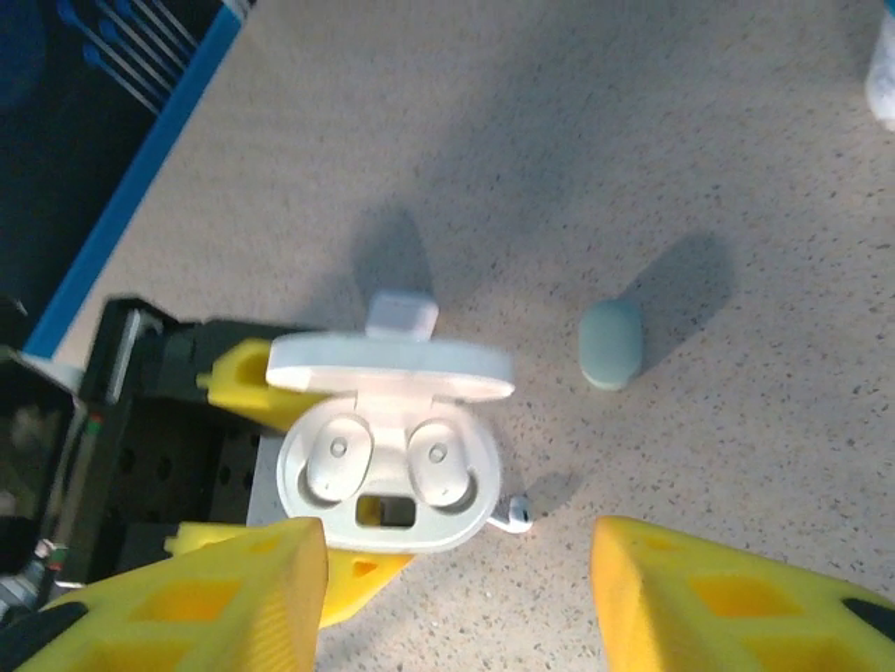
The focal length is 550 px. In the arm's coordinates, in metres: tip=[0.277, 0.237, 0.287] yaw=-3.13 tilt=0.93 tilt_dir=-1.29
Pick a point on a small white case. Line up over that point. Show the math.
Small white case: at (402, 312)
Where the gripper would land: (612, 573)
Gap right in the image ≈ -0.133 m
Gap up in the image ≈ 0.190 m
Image right, in the arm's axes = (cos(yaw), sin(yaw)) = (cos(-3.13), sin(-3.13)) = (-1.000, -0.012)
Image up, in the arm's axes = (-sin(yaw), cos(yaw)) = (0.012, -1.000)
Move = gap right * image right + gap up * image up = -0.133 * (-1.000, -0.012) + 0.190 * (0.012, -1.000) = (0.135, -0.188) m
New position = tip + move = (0.277, 0.237) + (0.135, -0.188) = (0.412, 0.049) m
Length of the move = sqrt(0.135^2 + (-0.188)^2) = 0.231 m
Lined up already (within 0.02 m)? 0.231 >= 0.02, so no
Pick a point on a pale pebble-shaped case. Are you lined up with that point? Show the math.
Pale pebble-shaped case: at (611, 346)
Where the gripper would land: (612, 573)
Gap right in the image ≈ 0.019 m
Gap up in the image ≈ 0.135 m
Image right, in the arm's axes = (cos(yaw), sin(yaw)) = (cos(-3.13), sin(-3.13)) = (-1.000, -0.012)
Image up, in the arm's axes = (-sin(yaw), cos(yaw)) = (0.012, -1.000)
Move = gap right * image right + gap up * image up = 0.019 * (-1.000, -0.012) + 0.135 * (0.012, -1.000) = (-0.017, -0.135) m
New position = tip + move = (0.277, 0.237) + (-0.017, -0.135) = (0.260, 0.102) m
Length of the move = sqrt((-0.017)^2 + (-0.135)^2) = 0.136 m
Lined up (within 0.02 m)? 0.136 >= 0.02, so no
